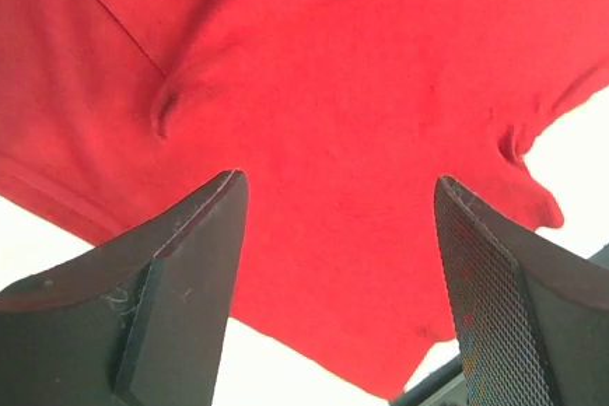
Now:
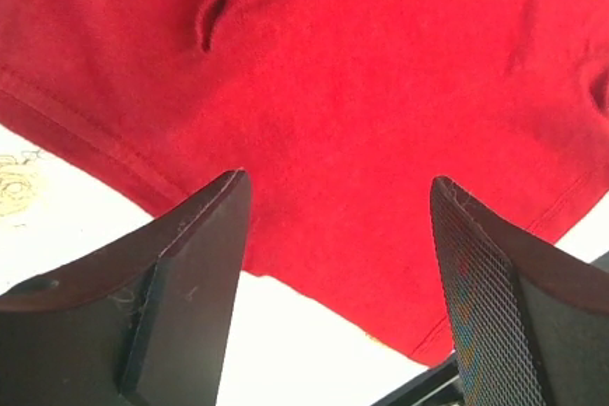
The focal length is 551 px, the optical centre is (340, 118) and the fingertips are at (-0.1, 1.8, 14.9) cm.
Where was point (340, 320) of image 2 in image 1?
[299, 356]
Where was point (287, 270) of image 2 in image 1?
[248, 312]
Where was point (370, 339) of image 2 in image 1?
[328, 374]
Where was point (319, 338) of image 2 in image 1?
[282, 373]
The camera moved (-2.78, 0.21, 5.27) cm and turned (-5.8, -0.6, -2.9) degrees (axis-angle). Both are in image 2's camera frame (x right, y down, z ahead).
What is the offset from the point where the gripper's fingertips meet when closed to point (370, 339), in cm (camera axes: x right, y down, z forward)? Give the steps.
Match in image 1: (328, 374)
Lens distortion: small
Corrected for the turn = (328, 374) rotated by (5.8, 0.6, 2.9) degrees = (323, 308)
Shift in x = 323 - 370 = -47 px
Pixels from centre = 323 - 340 = -17 px
Depth = (focal length × move right - pixels from centre × move ahead) / shift = (551 × (-2.78) - (-17) × 5.27) / (-47) = (-1531.78 - (-89.59)) / (-47) = -1442.19 / (-47) = 30.7 cm
Right of the camera = (x - centre x) × depth / focal length = (370 - 340) × 30.7 / 551 = 1.7 cm
Down from the camera = (y - centre y) × depth / focal length = (339 - 118) × 30.7 / 551 = 12.3 cm
From the fingertips = (right, down, depth) - fingertips = (1.7, 12.3, 30.7) - (-0.1, 1.8, 14.9) = (1.8, 10.5, 15.8) cm
Between the fingers? no
